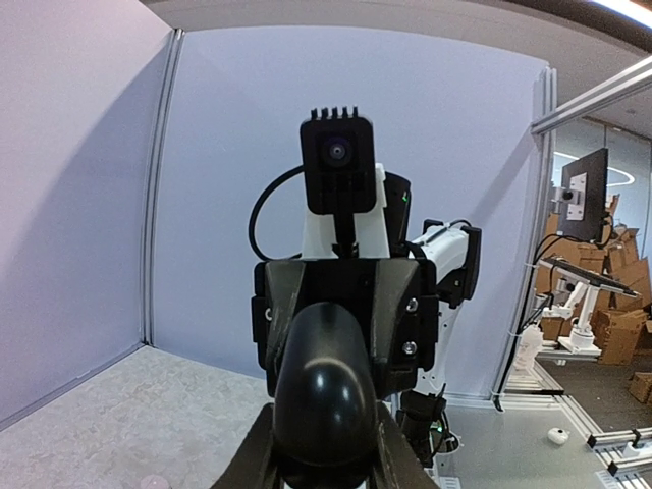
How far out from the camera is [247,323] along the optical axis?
0.902m

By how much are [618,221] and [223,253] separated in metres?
4.664

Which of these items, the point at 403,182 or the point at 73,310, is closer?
the point at 403,182

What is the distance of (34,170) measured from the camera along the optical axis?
1.652 ft

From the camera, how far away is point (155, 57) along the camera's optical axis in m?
0.800

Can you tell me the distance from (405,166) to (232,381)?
677 mm

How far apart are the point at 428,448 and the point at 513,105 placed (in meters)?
0.818

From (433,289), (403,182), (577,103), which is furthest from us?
(577,103)

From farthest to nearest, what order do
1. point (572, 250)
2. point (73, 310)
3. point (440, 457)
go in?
point (572, 250) → point (73, 310) → point (440, 457)

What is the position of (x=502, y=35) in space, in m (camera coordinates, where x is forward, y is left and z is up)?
(2.007, -1.314, 1.496)

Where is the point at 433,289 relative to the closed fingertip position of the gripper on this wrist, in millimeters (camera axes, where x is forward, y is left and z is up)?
(96, -62, 24)

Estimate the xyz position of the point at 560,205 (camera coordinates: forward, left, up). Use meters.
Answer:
(0.747, -0.610, 0.088)

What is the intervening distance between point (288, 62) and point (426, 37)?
36.3cm

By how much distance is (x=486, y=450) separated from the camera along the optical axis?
23.28 inches

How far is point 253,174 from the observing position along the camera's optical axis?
0.866m

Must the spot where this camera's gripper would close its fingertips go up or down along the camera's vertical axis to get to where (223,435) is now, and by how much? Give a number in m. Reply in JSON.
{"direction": "down", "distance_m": 0.331}

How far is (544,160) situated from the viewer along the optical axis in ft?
2.385

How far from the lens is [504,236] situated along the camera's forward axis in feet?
2.555

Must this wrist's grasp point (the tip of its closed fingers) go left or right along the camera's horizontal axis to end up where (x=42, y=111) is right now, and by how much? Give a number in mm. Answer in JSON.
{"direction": "left", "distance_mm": 547}

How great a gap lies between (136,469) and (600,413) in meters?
3.004

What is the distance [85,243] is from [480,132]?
3.222 ft

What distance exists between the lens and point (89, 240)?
0.693 metres

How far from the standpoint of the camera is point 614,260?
3090 millimetres

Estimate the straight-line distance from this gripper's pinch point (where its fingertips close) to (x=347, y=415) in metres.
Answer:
0.028

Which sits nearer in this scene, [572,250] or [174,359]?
[174,359]

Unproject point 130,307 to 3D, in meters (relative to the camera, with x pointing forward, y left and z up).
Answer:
(0.883, 0.553, -0.194)

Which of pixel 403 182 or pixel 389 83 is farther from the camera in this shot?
pixel 389 83
